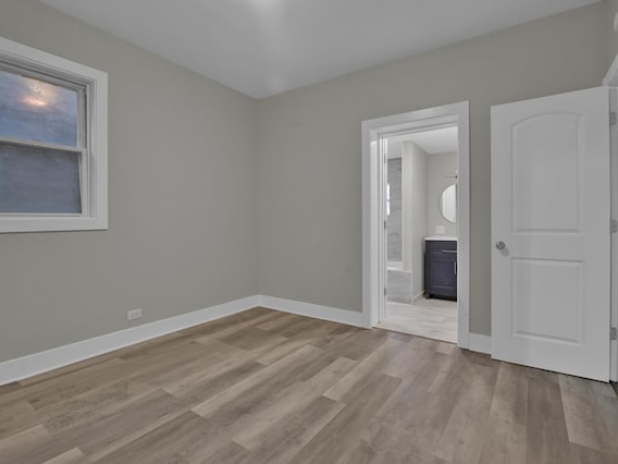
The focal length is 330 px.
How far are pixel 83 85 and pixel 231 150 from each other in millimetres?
1604

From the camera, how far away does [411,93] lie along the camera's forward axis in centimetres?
321

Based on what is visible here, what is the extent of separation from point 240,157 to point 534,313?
3.43 m

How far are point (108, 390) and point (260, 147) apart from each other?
3144 millimetres

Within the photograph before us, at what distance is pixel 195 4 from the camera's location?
2.47 metres

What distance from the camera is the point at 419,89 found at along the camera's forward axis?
317cm

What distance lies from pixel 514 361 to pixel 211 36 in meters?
3.70

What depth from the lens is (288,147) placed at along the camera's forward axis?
4.09 meters

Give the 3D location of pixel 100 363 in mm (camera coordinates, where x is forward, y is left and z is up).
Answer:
(2613, 1657, -1041)

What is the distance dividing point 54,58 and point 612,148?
4092 millimetres

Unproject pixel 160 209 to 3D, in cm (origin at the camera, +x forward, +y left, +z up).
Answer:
(326, 147, 22)

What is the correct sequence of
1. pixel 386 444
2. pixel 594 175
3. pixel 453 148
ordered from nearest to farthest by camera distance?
pixel 386 444, pixel 594 175, pixel 453 148

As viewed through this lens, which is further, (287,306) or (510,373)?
(287,306)

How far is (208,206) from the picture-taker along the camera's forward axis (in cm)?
375

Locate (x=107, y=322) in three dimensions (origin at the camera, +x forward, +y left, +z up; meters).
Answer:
(2.85, 1.75, -0.79)

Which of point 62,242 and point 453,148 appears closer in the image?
point 62,242

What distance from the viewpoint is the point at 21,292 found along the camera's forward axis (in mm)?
2368

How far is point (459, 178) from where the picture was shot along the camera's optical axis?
2.94 metres

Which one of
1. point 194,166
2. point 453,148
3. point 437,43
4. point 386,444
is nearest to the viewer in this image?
point 386,444

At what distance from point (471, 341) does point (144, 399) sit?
2.59 meters

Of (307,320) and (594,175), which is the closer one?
(594,175)

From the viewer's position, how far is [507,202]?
104 inches

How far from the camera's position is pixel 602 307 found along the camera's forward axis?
2.33 metres
